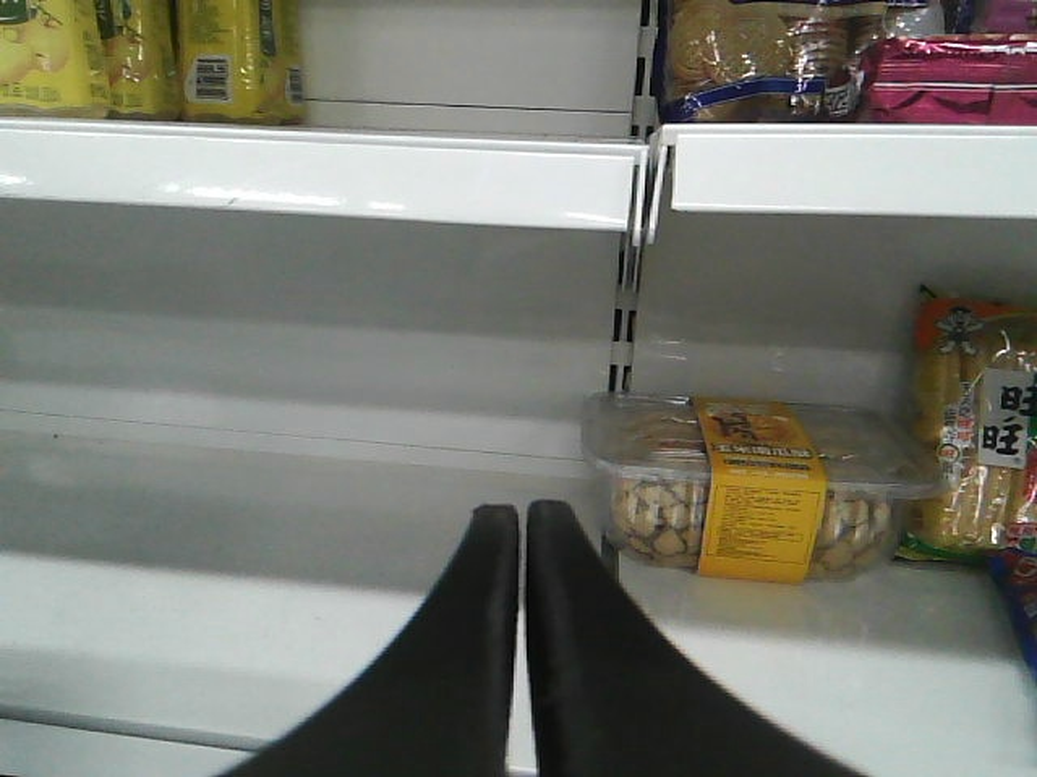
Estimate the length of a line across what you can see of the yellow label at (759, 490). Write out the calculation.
Physical span ~ 7.4 cm
Edge pixels: (710, 490), (825, 490)
Apparent span = 825 - 710 = 115 px
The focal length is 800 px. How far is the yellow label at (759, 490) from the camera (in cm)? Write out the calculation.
Distance = focal length * physical span / apparent span = 800 * 7.4 / 115 = 51.5 cm
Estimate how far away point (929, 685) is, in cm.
47.7
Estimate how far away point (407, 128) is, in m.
0.654
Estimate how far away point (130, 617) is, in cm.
52.0
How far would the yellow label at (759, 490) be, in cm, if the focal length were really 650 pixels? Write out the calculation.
Distance = focal length * physical span / apparent span = 650 * 7.4 / 115 = 41.8 cm
